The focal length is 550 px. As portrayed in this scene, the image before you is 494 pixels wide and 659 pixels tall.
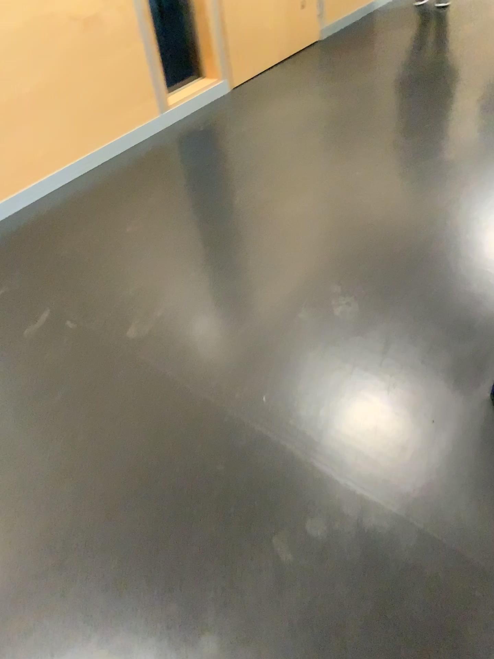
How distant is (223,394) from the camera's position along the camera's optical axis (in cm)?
168

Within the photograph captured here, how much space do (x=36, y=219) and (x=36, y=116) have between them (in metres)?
0.48

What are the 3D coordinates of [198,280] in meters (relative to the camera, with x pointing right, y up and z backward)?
(-0.18, 0.16, -2.11)

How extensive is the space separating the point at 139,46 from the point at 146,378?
200 centimetres

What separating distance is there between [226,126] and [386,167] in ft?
3.41

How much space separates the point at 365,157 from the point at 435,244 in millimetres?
785

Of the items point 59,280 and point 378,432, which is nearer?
point 378,432

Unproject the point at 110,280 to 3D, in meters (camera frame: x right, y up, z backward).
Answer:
(-0.54, 0.17, -2.18)

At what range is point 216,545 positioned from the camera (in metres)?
1.33

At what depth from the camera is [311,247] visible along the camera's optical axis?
7.15 ft

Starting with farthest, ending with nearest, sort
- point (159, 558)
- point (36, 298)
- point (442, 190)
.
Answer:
point (442, 190)
point (36, 298)
point (159, 558)

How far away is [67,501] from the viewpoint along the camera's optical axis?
1472 mm

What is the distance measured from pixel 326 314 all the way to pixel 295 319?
11cm

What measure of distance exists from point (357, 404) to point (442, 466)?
289 mm

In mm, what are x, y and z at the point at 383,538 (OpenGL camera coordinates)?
(326, -510, -1293)

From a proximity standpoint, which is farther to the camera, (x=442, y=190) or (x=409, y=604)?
(x=442, y=190)

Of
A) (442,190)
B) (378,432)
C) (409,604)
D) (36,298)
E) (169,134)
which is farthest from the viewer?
(169,134)

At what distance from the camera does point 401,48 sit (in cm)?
379

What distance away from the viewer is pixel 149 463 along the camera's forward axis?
60.2 inches

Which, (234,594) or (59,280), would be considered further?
(59,280)

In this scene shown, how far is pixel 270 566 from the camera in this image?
1279 millimetres

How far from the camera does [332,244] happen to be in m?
2.18

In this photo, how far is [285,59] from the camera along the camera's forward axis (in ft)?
12.7
